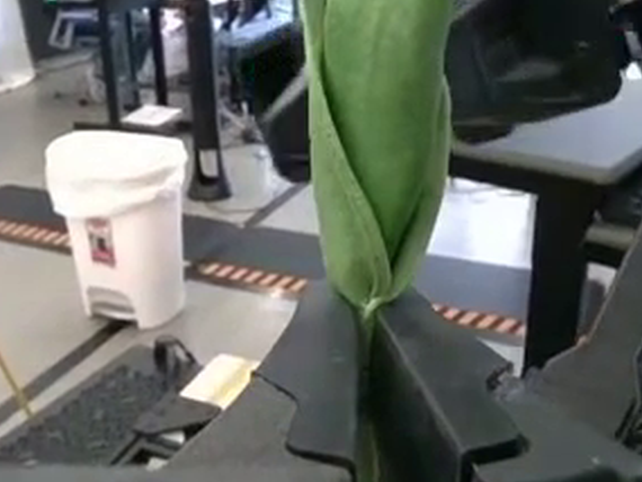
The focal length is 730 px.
Is it the case that the surface at (325,393) lies farther from the camera than the surface at (79,120)?
no
Is it the case that the green stem located at (375,57) lies farther from the camera than the surface at (88,370)?
no
Is it the case that the surface at (116,393) lies farther from the camera than the surface at (548,224)?
yes
Is it the case that the surface at (208,95) lies farther from the camera than the surface at (532,456)?
yes
Please determine how far apart the surface at (548,224) and the green stem located at (375,57) are. (in inches)
Around 36.5 inches.
Determine the distance from the surface at (116,393) to the surface at (79,120). (in inches)
Roughly 151.7 inches.
